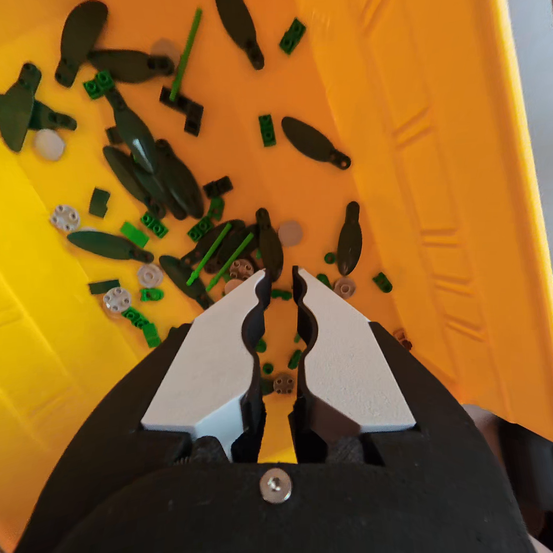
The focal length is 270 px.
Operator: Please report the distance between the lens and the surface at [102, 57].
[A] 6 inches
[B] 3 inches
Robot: A
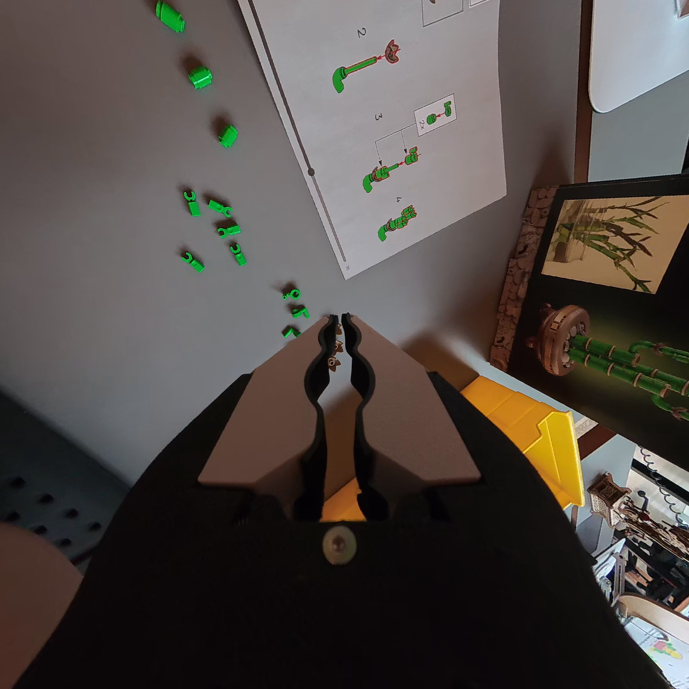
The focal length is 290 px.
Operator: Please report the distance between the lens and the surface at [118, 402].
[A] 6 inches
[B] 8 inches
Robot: B
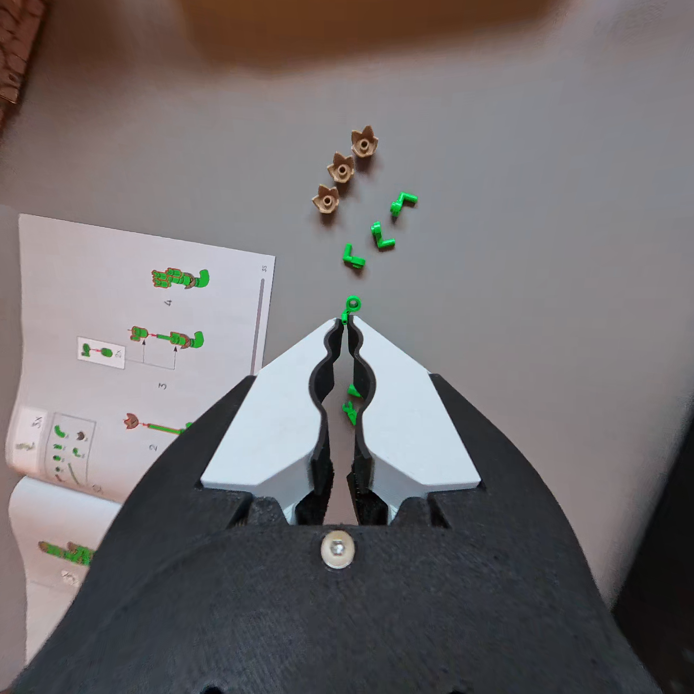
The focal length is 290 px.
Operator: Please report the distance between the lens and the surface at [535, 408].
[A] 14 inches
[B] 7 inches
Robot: B
